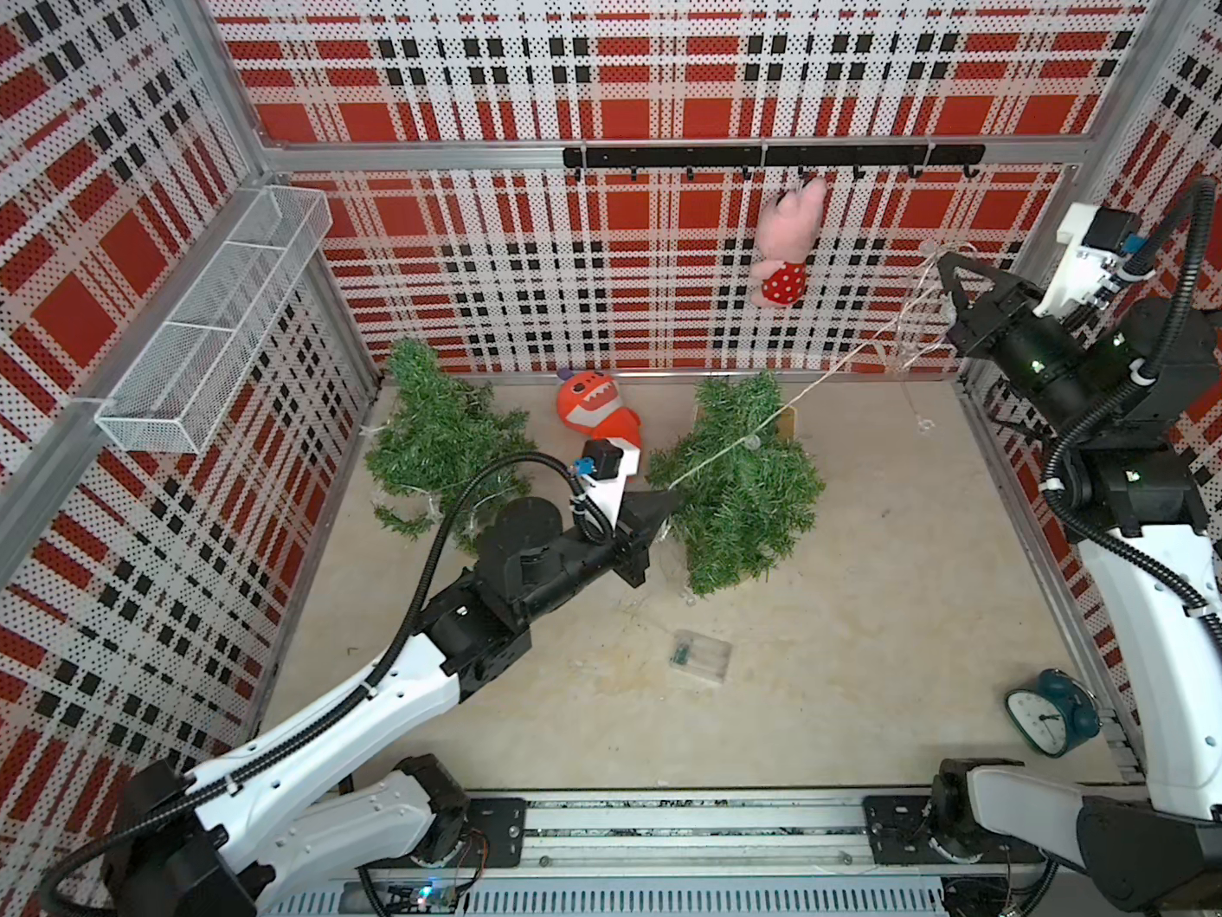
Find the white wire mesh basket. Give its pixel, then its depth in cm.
(276, 246), 81.6 cm
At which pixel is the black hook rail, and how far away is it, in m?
(745, 160), 0.907 m
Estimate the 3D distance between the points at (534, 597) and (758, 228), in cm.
66.4
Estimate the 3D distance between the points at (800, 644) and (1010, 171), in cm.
77.2
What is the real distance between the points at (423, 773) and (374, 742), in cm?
22.8
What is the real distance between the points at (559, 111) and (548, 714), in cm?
82.2
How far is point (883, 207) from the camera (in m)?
1.014
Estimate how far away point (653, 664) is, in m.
0.879
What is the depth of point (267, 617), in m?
0.947
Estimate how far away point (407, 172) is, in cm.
95.1
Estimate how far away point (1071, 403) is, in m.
0.497
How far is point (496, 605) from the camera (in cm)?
56.9
